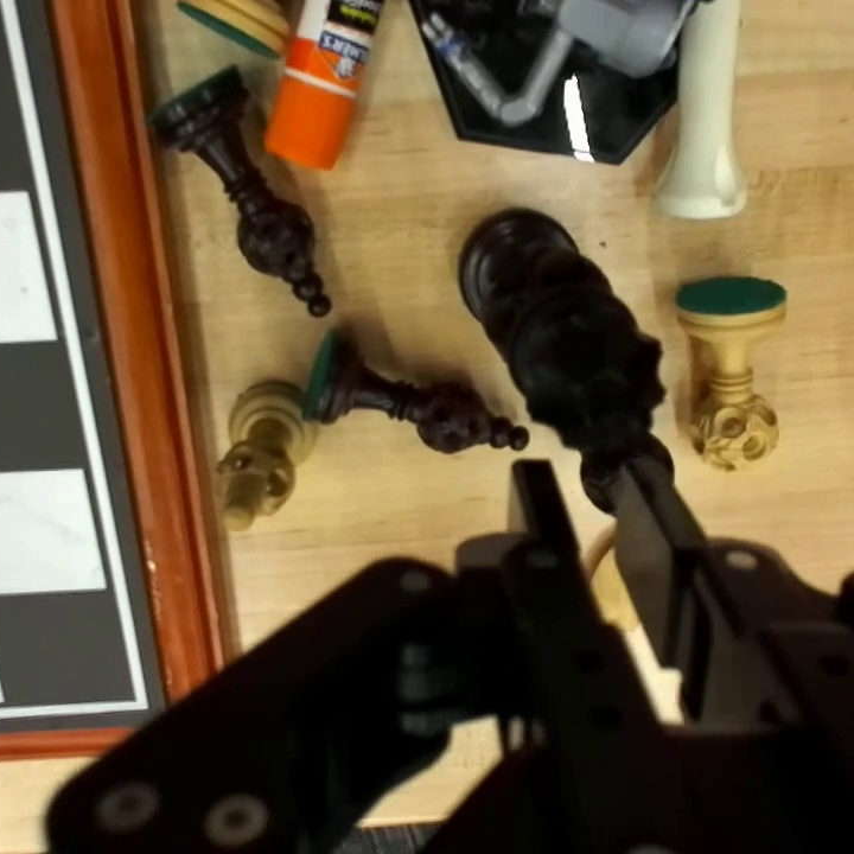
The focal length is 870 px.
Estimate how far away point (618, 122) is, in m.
0.239
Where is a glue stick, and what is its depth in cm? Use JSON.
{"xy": [319, 114], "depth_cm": 22.4}
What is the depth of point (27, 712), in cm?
28.2
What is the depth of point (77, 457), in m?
0.252
